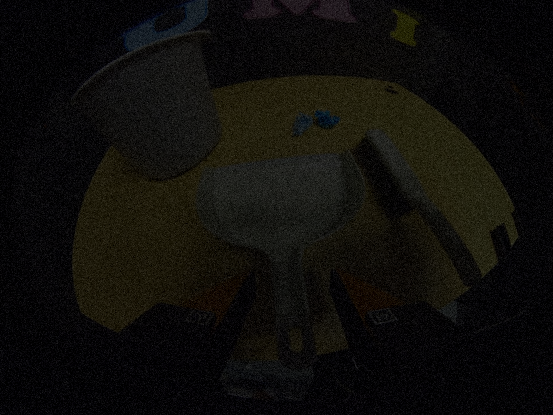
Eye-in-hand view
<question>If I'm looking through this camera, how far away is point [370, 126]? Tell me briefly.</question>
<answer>Estimated at 27.2 cm.</answer>
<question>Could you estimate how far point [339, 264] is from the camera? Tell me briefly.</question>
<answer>I'd say 17.5 cm.</answer>
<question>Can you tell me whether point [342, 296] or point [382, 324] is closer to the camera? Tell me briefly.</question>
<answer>I'd say point [382, 324].</answer>
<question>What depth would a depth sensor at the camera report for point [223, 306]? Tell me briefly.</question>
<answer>It's roughly 8.7 cm from the lens.</answer>
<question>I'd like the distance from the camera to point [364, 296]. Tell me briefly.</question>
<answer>Estimated at 9.0 cm.</answer>
